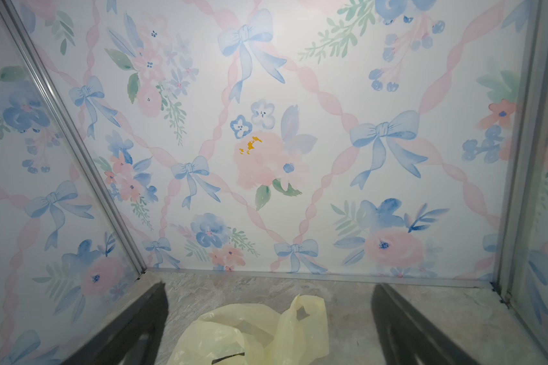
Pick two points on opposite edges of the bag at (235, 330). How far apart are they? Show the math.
Physical size ≈ 25.1 cm
Endpoints: (185, 330), (327, 330)
Size in the image = 327 − 185 = 142 px
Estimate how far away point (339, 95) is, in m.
0.499
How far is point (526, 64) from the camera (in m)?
0.385
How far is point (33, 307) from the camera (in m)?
0.623
